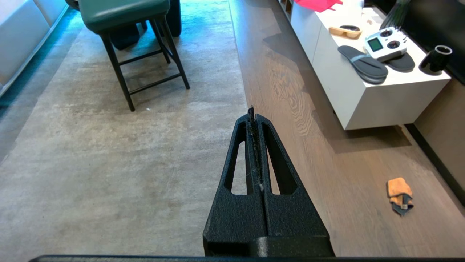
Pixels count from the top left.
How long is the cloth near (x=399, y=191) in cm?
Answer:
16.2
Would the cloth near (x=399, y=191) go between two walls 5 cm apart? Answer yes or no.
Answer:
No
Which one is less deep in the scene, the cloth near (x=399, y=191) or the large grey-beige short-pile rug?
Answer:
cloth
